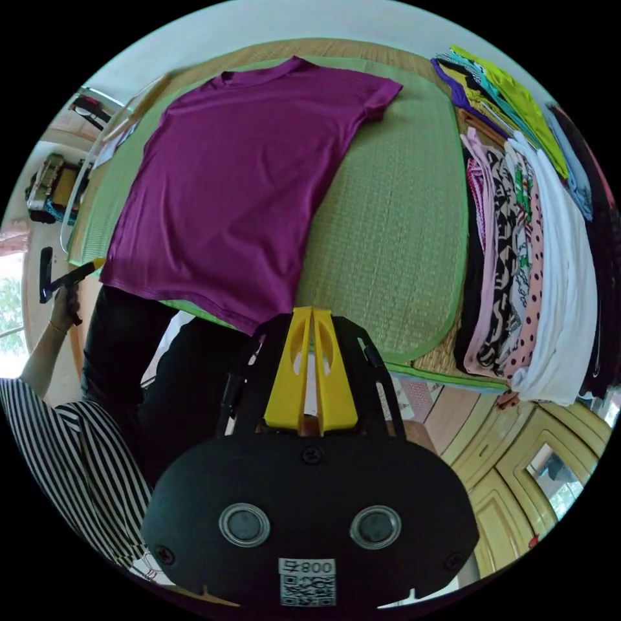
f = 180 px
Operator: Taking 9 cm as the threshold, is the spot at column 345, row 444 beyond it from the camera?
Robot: No.
